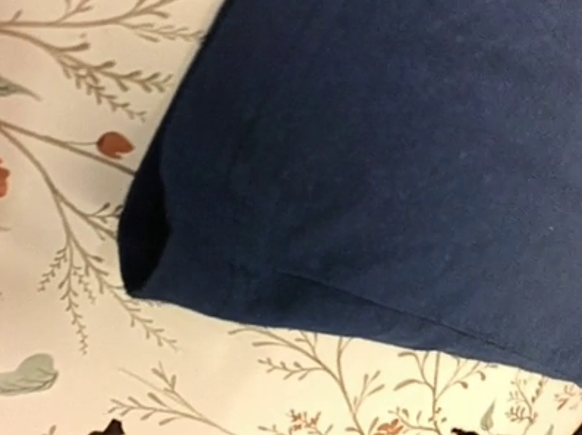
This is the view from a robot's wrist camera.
the surface at 494,418 further from lens than the surface at 280,10
Yes
From where the camera stands, is the surface at 324,325 or the surface at 154,320 closer?
surface at 154,320
Measure the surface at 236,236 to the surface at 324,325, straight line. In m, please. Number only.
0.046
dist the surface at 94,166 to the surface at 280,10 in m? Number only.
0.058
Under 0.08 m from the camera, the surface at 94,166?
No
Can you measure the surface at 154,320 to the surface at 57,270 in m? Number only.
0.031
Guess how far the surface at 236,236 is from the lens. In m, please. Number only.
0.131
Can you tell how far the surface at 57,270 is from the camera in m? Number only.
0.117
